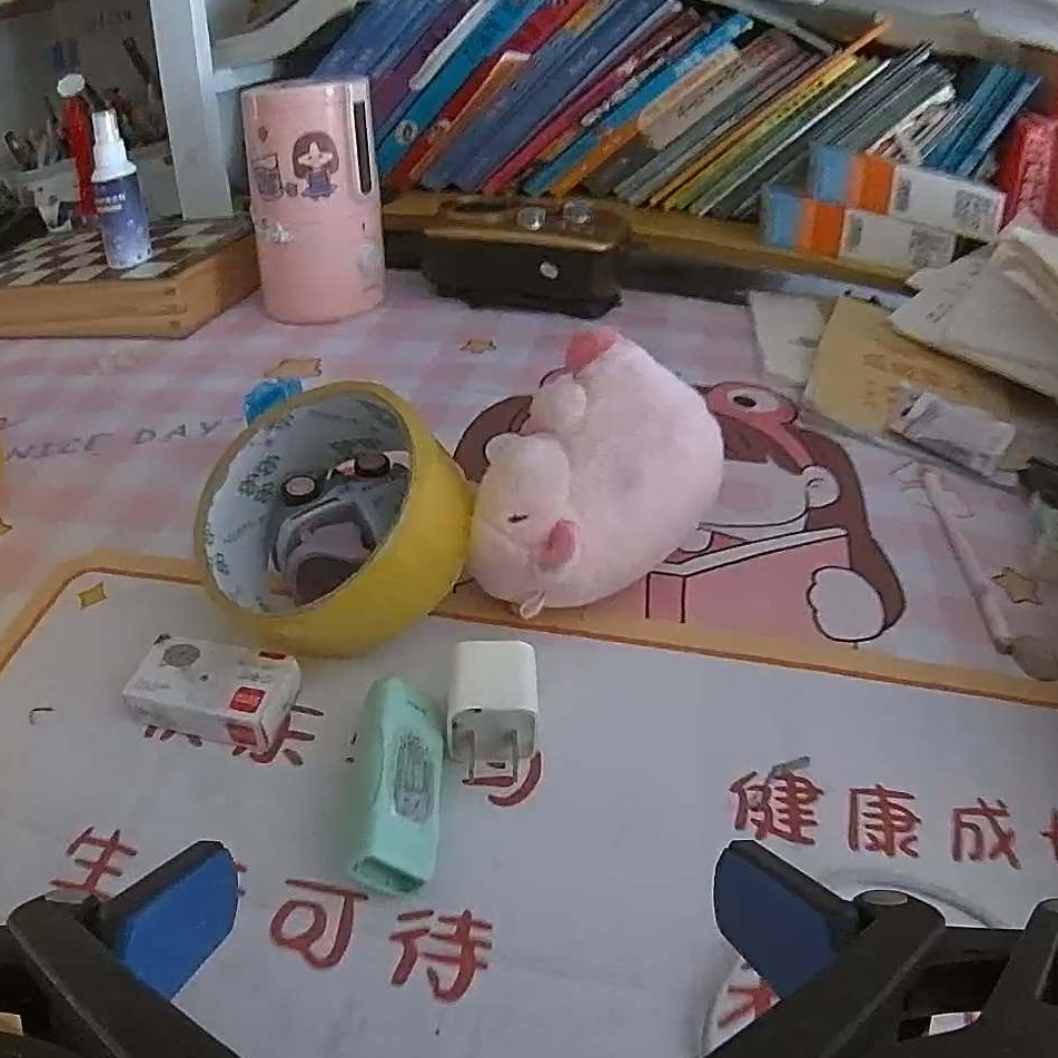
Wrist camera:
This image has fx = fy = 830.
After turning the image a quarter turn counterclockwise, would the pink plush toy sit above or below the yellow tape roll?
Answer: Above
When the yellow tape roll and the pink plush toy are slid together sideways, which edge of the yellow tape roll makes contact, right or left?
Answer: Right
